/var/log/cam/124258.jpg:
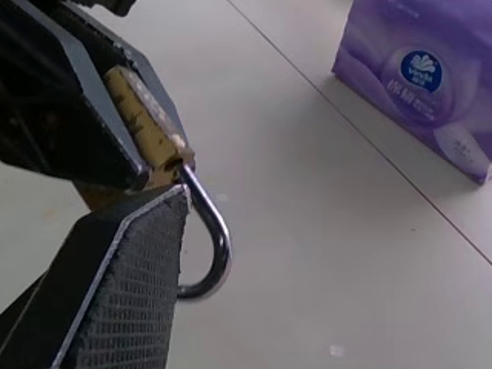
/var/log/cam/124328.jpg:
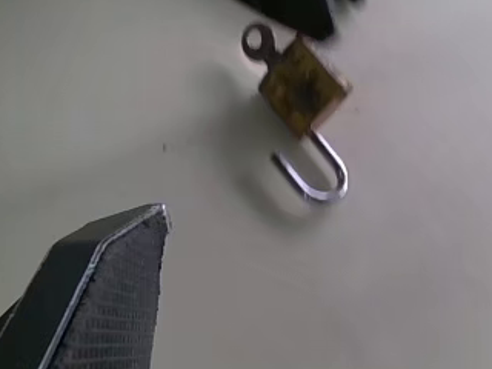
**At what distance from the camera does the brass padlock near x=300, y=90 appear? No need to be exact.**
7 inches

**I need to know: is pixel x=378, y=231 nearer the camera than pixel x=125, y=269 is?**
No

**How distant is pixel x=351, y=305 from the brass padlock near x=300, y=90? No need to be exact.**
3 inches

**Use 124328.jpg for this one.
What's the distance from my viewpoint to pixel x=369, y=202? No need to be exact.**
7 inches

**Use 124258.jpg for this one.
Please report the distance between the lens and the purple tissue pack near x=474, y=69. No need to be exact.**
12 inches

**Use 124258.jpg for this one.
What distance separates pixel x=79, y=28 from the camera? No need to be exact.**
6 inches

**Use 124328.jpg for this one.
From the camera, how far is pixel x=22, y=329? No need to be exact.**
3 inches

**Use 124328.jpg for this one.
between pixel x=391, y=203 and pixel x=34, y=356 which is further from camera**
Pixel x=391, y=203

